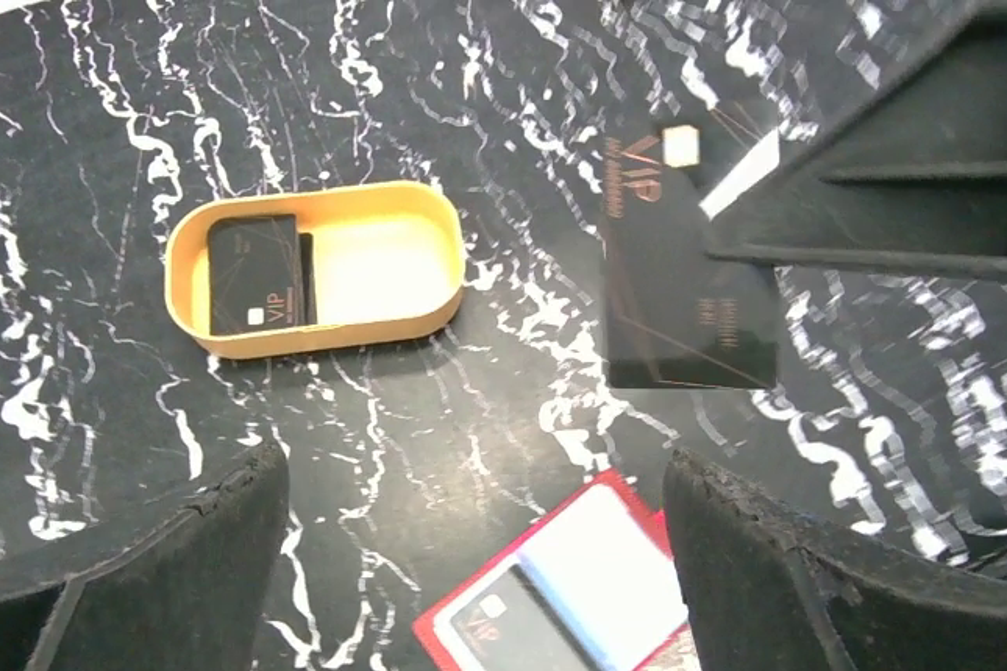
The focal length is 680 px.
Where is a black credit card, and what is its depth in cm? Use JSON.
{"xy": [259, 250], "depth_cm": 45.0}
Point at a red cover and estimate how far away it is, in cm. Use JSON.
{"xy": [609, 479], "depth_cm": 43.4}
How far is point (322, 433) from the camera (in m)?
0.440
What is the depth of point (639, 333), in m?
0.212
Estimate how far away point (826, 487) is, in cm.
44.3
